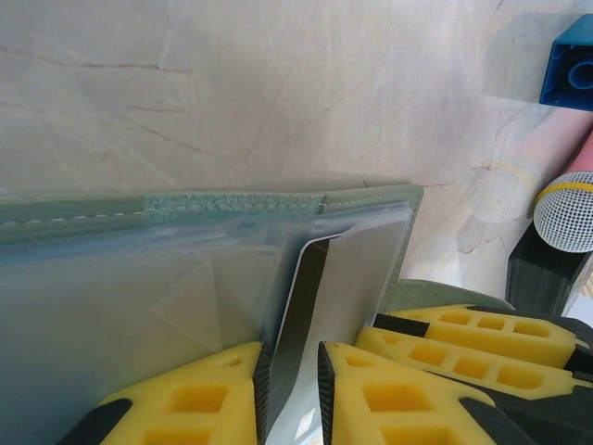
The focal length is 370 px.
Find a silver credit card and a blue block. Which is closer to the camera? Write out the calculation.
Silver credit card: pixel (358, 269), depth ≈ 11.7 cm
Blue block: pixel (570, 64), depth ≈ 17.3 cm
Compare the depths: 11.7 < 17.3
Closer: silver credit card
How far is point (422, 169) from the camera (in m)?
0.13
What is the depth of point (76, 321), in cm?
6.2
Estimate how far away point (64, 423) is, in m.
0.07
